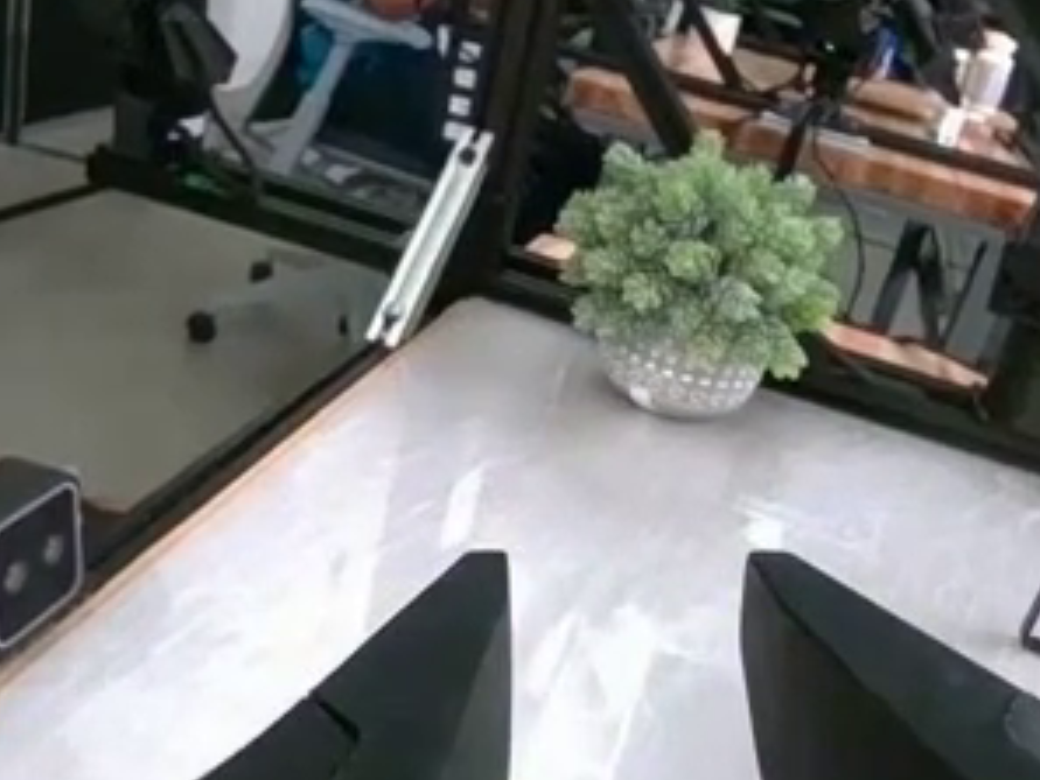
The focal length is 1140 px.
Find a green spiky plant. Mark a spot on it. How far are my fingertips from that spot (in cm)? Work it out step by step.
Where the fingertips would meet: pixel (657, 613), depth ≈ 10.9 cm
Green spiky plant: pixel (705, 239), depth ≈ 57.2 cm
Forward = object depth - fingertip depth = 57.2 - 10.9 = 46.3 cm
Right of the fingertips ≈ 6.9 cm
Down from the fingertips ≈ -11.0 cm
Distance = √(forward² + right² + down²) = √(46.3² + 6.9² + (-11.0)²) = 48.1 cm
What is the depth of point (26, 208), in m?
3.316
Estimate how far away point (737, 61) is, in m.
1.981
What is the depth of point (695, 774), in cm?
38.0
